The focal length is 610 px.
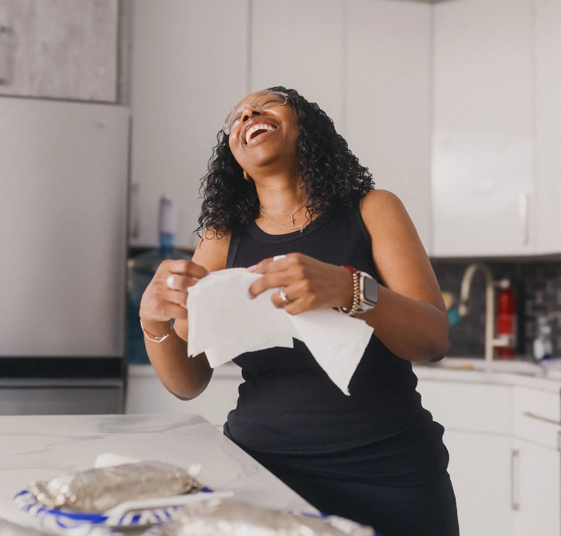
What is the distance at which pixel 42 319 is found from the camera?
2.03 meters

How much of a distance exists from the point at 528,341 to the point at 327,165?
2.04 meters

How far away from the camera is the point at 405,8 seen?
8.78 ft

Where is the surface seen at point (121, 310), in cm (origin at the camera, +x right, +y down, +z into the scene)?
(-54, 14, 209)

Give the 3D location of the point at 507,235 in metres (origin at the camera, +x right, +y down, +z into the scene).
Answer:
(0.92, -0.13, 2.49)

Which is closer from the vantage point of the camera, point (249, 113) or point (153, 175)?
point (249, 113)

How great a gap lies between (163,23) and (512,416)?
6.51ft

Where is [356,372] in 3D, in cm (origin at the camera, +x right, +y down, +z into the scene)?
(11, 16, 92)

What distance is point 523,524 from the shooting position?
2.03m

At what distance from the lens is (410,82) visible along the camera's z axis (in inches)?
105

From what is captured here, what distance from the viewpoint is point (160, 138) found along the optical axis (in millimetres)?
2449

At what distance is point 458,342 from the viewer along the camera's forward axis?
9.42ft

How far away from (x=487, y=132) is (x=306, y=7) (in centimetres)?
93

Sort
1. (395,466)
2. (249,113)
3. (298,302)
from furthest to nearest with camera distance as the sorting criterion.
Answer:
(249,113)
(395,466)
(298,302)

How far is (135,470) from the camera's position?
1.80 ft

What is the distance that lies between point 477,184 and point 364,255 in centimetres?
173

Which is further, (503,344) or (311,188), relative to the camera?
(503,344)

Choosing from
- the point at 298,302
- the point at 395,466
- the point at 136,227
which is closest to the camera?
the point at 298,302

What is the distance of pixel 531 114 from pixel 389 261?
5.96ft

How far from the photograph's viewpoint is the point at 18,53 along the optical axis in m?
2.12

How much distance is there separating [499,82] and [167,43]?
1361 mm

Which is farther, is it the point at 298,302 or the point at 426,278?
the point at 426,278

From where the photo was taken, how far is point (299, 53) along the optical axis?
2594 mm
